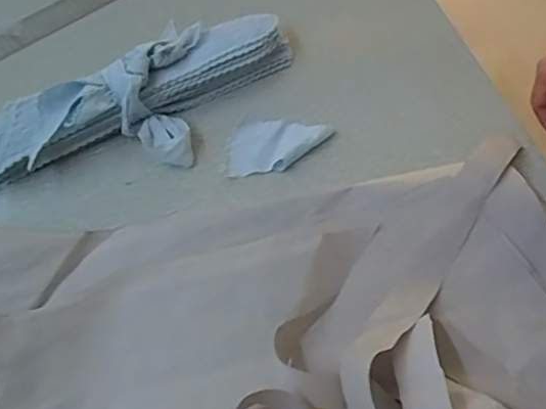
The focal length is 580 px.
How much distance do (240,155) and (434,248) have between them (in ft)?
0.68

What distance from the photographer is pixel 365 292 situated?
0.48 meters

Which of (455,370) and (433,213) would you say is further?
(433,213)

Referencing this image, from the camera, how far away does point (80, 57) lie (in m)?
0.75

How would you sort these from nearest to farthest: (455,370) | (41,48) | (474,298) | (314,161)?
(455,370) → (474,298) → (314,161) → (41,48)

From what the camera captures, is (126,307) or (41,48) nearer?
(126,307)

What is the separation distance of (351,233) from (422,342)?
112mm

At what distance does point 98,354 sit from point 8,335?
2.82 inches

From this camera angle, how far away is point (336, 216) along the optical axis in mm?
518

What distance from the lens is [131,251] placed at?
51.5 cm

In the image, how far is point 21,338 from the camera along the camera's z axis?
46.1 cm

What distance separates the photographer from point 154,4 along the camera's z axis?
0.77 meters

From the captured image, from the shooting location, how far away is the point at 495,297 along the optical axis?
18.96 inches

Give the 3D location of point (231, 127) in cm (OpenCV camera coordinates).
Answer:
(-4.4, -8.2, 60.5)

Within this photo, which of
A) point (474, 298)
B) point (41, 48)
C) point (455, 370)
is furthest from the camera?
point (41, 48)

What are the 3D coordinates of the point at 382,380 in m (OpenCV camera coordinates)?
(0.082, 0.131, 0.441)

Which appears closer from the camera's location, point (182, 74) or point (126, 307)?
point (126, 307)

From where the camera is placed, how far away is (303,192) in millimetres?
540

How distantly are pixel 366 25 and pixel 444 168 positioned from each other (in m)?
0.51

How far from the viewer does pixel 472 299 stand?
48.1cm

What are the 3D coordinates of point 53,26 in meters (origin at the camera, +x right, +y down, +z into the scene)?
(-0.274, -0.224, 0.707)

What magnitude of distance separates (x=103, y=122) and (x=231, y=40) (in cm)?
16.3

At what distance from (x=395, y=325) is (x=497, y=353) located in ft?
0.28
